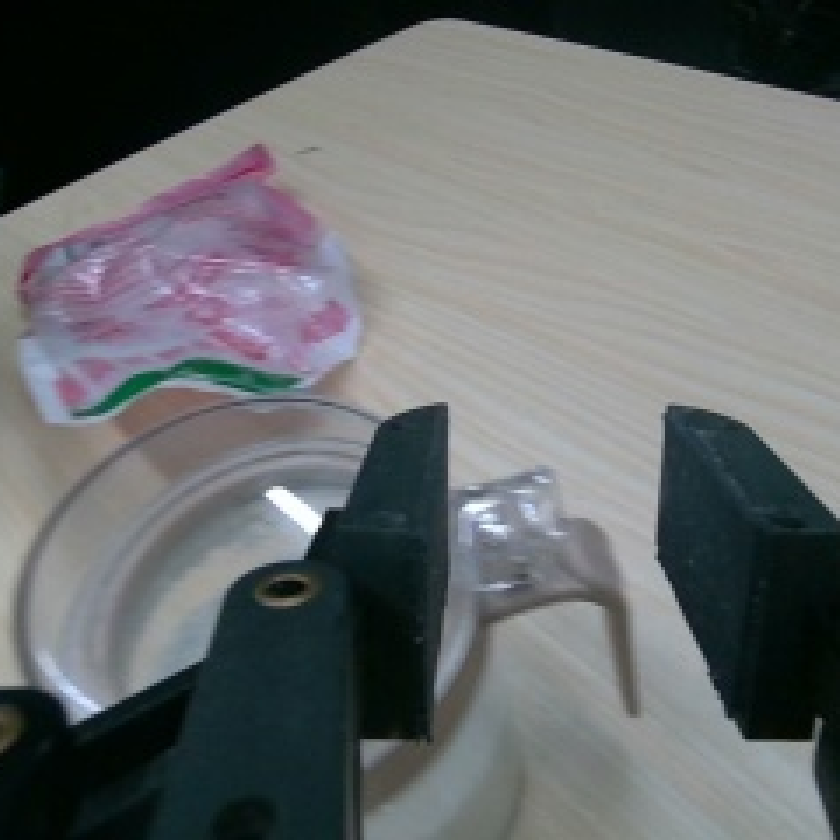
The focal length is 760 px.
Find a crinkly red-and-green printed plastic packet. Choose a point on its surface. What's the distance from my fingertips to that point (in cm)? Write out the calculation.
Where the fingertips would meet: pixel (552, 463), depth ≈ 11.2 cm
Crinkly red-and-green printed plastic packet: pixel (190, 295), depth ≈ 31.9 cm
Forward = object depth − fingertip depth = 31.9 − 11.2 = 20.7 cm
Right of the fingertips ≈ -13.5 cm
Down from the fingertips ≈ -5.8 cm
Distance = √(forward² + right² + down²) = √(20.7² + (-13.5)² + (-5.8)²) = 25.4 cm
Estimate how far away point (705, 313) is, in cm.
32.8
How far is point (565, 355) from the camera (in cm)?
31.9
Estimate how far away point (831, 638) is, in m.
0.075
